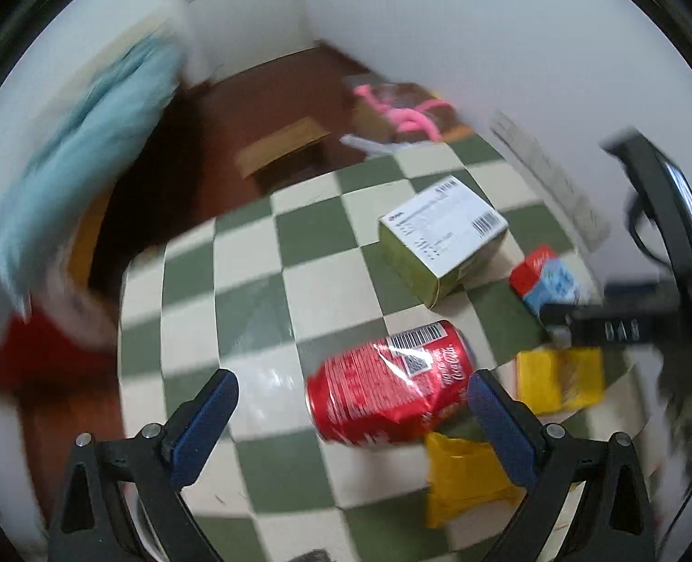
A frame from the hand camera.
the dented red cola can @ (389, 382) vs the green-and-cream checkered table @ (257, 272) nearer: The dented red cola can
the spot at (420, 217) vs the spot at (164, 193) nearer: The spot at (420, 217)
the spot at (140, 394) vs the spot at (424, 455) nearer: The spot at (424, 455)
